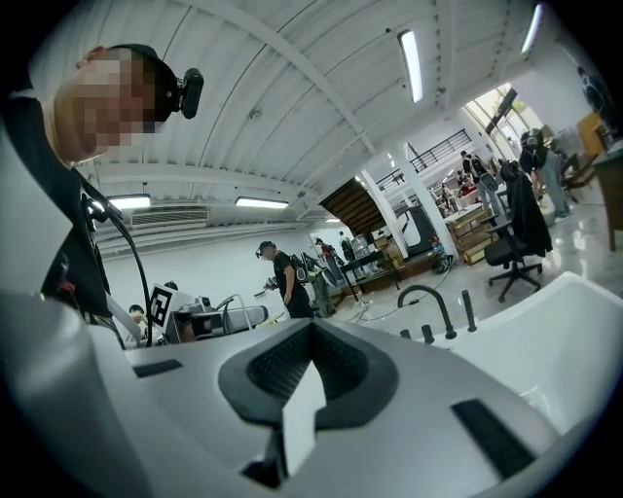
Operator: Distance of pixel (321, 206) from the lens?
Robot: Roughly 4.13 meters from the viewpoint.
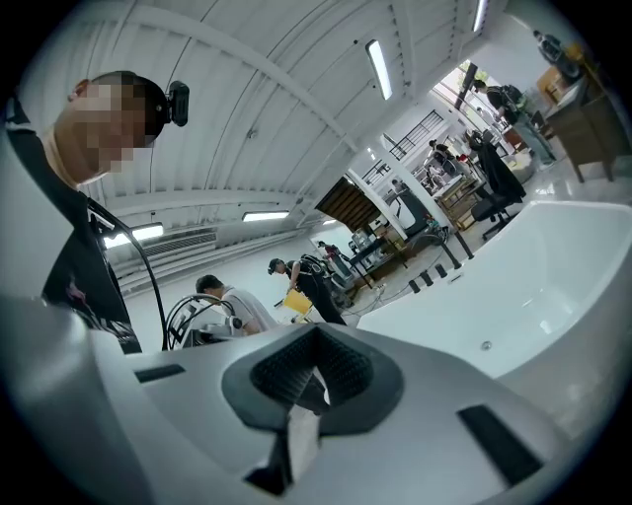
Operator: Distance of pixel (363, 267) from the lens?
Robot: Roughly 3.48 meters from the viewpoint.
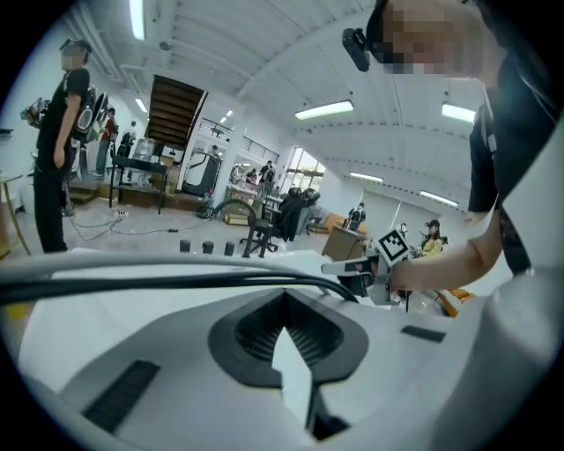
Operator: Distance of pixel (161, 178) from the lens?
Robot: Roughly 1.82 meters from the viewpoint.
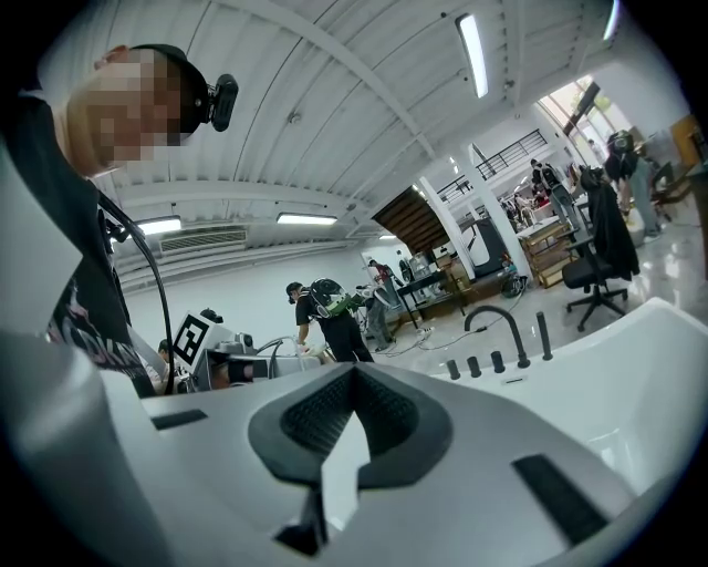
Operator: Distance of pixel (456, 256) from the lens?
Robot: Roughly 3.10 meters from the viewpoint.
